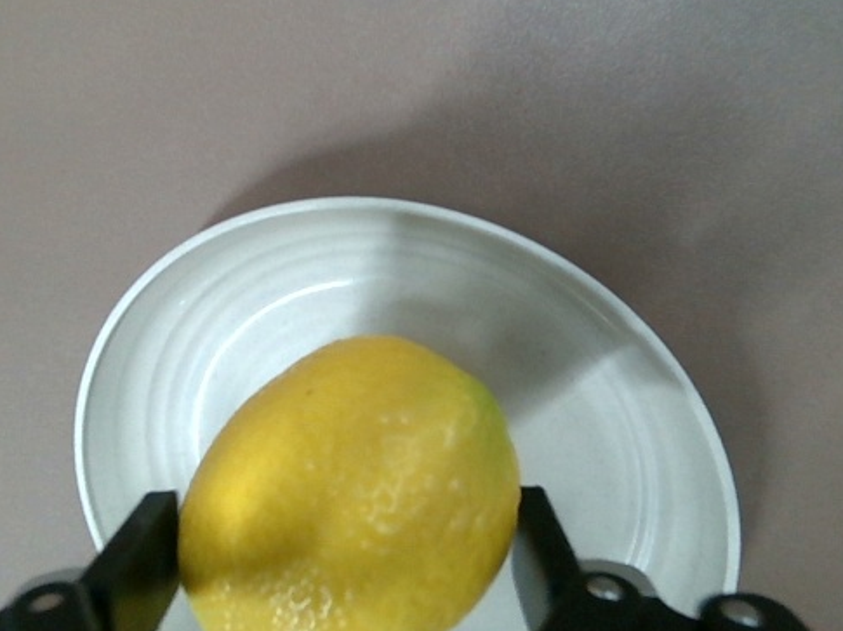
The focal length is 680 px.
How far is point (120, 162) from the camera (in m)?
0.208
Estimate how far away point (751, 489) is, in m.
0.192
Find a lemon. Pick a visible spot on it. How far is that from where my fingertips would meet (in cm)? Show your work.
Where the fingertips would meet: at (347, 506), depth: about 16.4 cm
Lemon: at (350, 503), depth: about 11.7 cm
Ahead = object depth - fingertip depth = 11.7 - 16.4 = -4.7 cm
Right of the fingertips: about 0.4 cm
Down from the fingertips: about -1.8 cm
Distance = sqrt(ahead^2 + right^2 + down^2) = sqrt((-4.7)^2 + 0.4^2 + (-1.8)^2) = 5.0 cm
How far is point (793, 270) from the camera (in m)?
0.173
